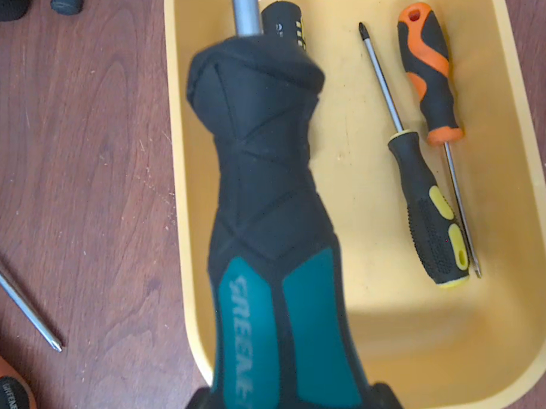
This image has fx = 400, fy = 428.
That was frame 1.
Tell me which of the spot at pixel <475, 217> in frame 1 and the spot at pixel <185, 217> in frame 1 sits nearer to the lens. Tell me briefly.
The spot at pixel <185, 217> in frame 1, I think.
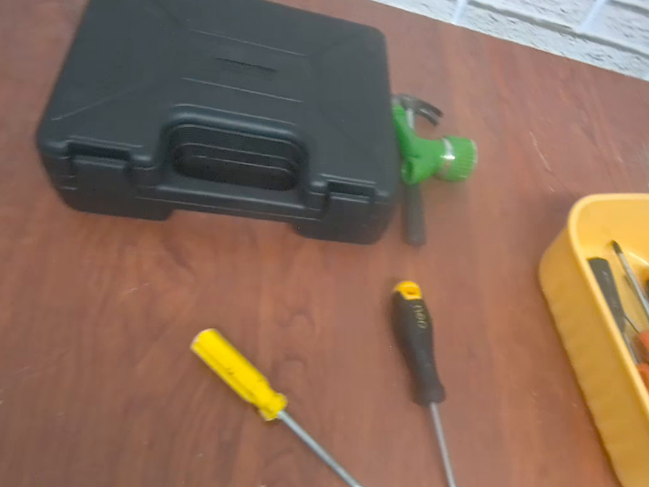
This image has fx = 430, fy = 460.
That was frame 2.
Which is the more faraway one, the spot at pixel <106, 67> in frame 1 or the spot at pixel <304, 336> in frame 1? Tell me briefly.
Looks like the spot at pixel <106, 67> in frame 1.
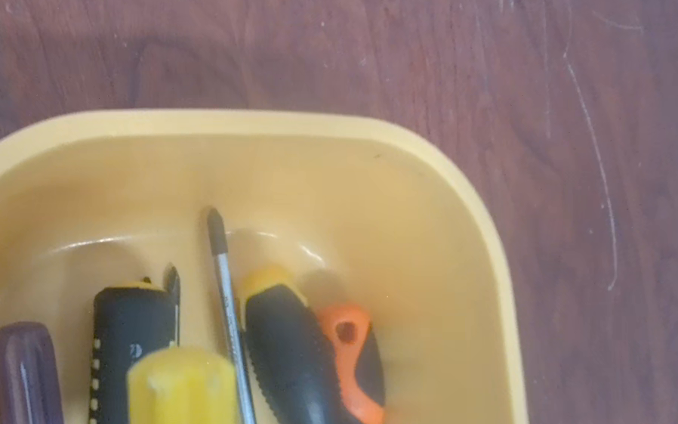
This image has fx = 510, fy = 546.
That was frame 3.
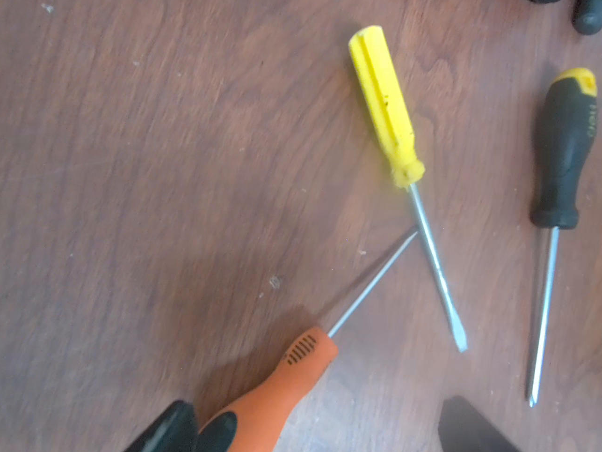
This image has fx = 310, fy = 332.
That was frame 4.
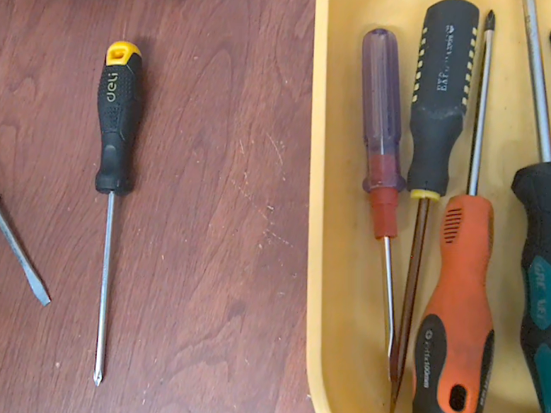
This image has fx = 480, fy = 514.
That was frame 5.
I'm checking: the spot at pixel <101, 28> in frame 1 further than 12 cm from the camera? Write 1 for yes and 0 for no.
1
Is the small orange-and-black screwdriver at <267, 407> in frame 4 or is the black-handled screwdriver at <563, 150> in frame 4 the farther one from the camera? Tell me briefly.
The black-handled screwdriver, I'd say.
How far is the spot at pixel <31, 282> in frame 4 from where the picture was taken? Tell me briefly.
Estimated at 12.0 cm.
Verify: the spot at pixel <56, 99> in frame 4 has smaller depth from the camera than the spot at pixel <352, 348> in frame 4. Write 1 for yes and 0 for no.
1
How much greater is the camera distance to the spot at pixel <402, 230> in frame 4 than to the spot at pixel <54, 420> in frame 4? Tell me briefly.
That's about 4.1 cm.
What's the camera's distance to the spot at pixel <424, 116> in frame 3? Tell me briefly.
About 25.3 cm.
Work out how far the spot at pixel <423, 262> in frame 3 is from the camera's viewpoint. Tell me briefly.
Estimated at 18.2 cm.
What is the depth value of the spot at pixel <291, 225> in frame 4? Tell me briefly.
Around 14.6 cm.
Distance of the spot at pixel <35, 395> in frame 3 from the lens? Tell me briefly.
Looks like 12.8 cm.
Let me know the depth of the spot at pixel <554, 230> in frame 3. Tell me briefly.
Close to 28.6 cm.
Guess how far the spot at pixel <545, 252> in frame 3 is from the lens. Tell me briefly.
It's roughly 28.1 cm from the lens.
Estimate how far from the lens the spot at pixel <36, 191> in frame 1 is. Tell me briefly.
Approximately 28.0 cm.
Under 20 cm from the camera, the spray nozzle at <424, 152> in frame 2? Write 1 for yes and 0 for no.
0
